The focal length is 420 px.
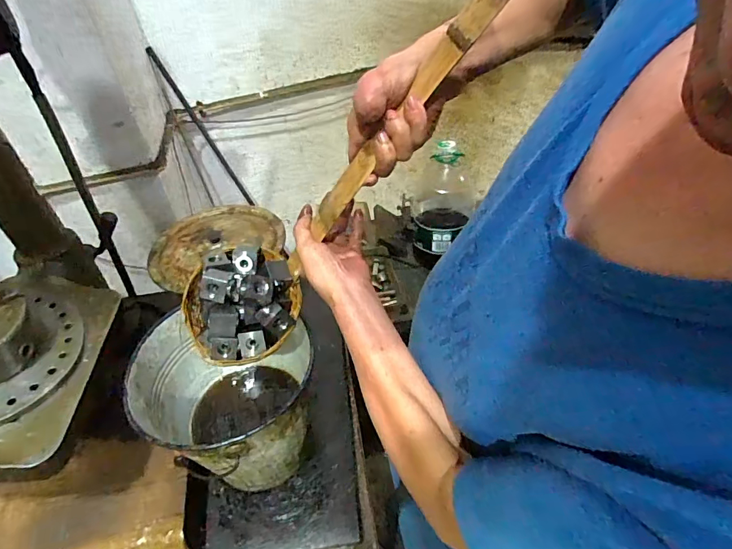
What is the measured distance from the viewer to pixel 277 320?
18.15 inches

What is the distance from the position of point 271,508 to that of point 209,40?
1201mm

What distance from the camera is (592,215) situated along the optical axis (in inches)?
8.67

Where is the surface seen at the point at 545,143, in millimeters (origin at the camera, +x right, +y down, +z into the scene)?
(110, -81, 272)

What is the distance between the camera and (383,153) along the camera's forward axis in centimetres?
37.2

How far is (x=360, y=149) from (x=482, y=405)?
25.2 cm

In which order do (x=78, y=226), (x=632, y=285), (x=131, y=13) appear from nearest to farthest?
1. (x=632, y=285)
2. (x=131, y=13)
3. (x=78, y=226)

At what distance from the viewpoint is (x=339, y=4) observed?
121.3 cm

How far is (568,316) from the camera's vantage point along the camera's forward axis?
0.217m

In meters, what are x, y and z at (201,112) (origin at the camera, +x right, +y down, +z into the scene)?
(-0.509, -0.497, 1.276)

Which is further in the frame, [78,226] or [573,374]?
[78,226]

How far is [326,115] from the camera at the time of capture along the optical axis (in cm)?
139.7

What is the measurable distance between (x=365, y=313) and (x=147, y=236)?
1146 mm

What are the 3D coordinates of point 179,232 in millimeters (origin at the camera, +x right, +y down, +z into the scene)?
(-383, -85, 844)

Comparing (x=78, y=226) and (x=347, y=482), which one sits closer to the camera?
(x=347, y=482)

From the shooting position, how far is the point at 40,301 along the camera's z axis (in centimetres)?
54.6

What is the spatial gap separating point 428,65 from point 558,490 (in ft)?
1.008

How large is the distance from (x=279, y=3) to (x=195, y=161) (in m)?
0.546

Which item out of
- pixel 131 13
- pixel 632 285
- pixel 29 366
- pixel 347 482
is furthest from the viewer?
pixel 131 13

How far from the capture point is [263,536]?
1.973 feet

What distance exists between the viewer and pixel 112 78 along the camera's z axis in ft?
3.407

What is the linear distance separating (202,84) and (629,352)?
4.417ft

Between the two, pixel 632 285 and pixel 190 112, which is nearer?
pixel 632 285
